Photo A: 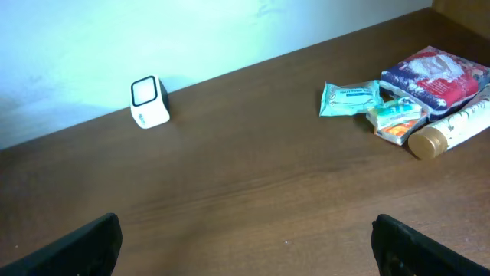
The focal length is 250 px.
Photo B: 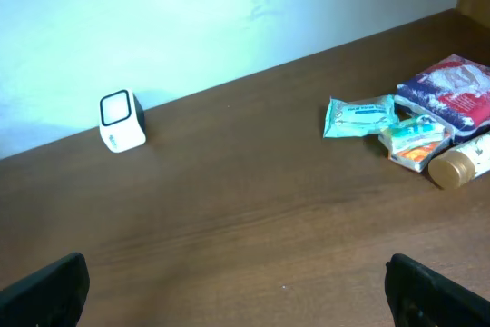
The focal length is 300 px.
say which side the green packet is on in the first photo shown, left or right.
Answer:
right
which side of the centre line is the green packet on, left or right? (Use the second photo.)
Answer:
right
